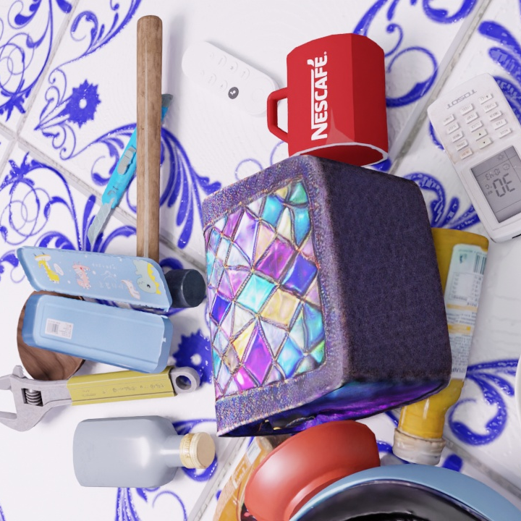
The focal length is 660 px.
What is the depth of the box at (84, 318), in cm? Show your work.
Edges: (23, 326), (171, 325)
Physical span ~ 15.9 cm
Span in the image = sqrt((171 - 23)**2 + (326 - 325)**2) = 148 px
Distance = focal length * physical span / span in the image = 660 * 15.9 / 148 = 70.9 cm
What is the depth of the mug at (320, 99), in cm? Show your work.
Edges: (346, 33), (346, 163)
Physical span ~ 11.9 cm
Span in the image = 163 - 33 = 130 px
Distance = focal length * physical span / span in the image = 660 * 11.9 / 130 = 60.4 cm
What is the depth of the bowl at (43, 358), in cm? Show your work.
Edges: (49, 291), (49, 381)
Physical span ~ 10.5 cm
Span in the image = 381 - 291 = 90 px
Distance = focal length * physical span / span in the image = 660 * 10.5 / 90 = 77.0 cm
